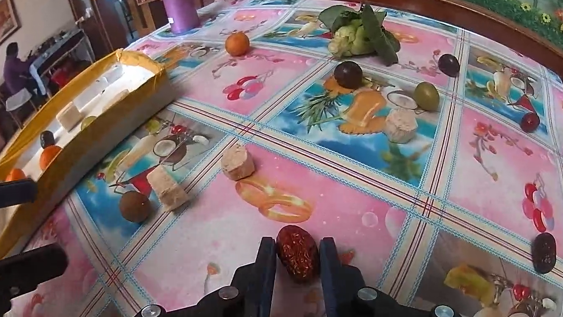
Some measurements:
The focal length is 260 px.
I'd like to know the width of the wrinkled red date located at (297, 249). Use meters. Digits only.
0.019

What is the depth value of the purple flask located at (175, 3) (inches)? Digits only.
14.9

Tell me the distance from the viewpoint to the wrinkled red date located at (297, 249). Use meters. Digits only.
0.119

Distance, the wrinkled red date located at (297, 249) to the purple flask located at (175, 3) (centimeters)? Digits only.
51.7

